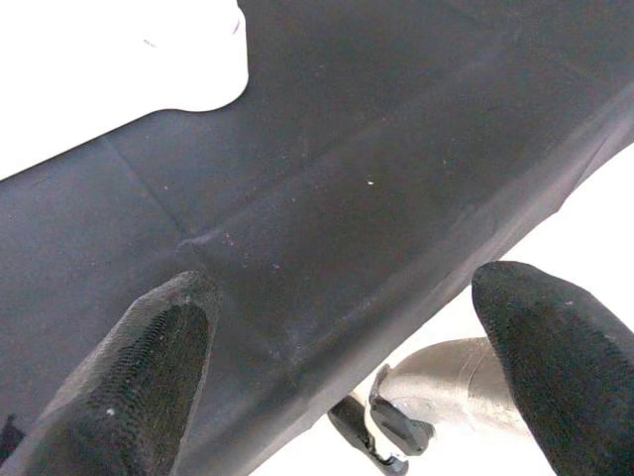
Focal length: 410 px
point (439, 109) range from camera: 28.1 centimetres
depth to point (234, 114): 26.7 centimetres
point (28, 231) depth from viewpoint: 21.9 centimetres
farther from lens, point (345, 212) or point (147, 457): Point (345, 212)
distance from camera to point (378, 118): 27.3 centimetres
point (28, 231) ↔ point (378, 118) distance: 22.0 centimetres
